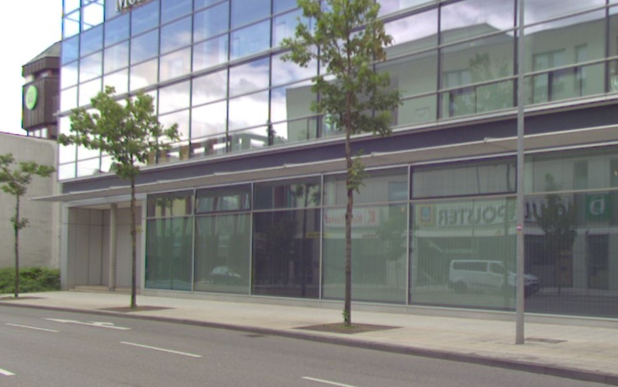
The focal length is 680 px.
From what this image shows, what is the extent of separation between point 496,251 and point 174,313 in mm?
9451

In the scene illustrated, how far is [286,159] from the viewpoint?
23777 millimetres

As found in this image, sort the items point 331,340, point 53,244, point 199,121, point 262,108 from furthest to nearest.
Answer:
point 53,244 > point 199,121 > point 262,108 > point 331,340

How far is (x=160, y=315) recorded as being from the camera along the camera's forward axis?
1935cm

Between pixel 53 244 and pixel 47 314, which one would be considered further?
pixel 53 244

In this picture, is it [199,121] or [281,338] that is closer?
[281,338]

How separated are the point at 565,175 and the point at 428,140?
4.11 m

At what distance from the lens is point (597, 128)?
1452cm

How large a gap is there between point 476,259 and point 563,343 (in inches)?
228

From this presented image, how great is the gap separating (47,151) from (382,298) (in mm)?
29656

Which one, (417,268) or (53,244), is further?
(53,244)

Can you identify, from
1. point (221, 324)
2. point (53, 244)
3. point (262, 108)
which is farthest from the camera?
point (53, 244)

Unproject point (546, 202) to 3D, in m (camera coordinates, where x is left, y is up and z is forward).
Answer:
(-5.95, -0.20, 16.65)

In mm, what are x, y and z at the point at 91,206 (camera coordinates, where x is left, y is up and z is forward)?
(10745, -648, 34778)

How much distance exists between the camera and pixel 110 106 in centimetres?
2197

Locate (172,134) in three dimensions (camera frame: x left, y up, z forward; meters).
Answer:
(4.42, 1.83, 22.78)

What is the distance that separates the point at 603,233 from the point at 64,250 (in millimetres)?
27760

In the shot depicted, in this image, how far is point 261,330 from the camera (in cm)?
1587

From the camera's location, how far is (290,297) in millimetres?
23097

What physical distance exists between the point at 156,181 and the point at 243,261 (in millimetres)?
4531

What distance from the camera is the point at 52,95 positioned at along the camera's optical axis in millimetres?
45184

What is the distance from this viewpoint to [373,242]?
20.8 meters

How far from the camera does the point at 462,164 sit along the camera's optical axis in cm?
1933
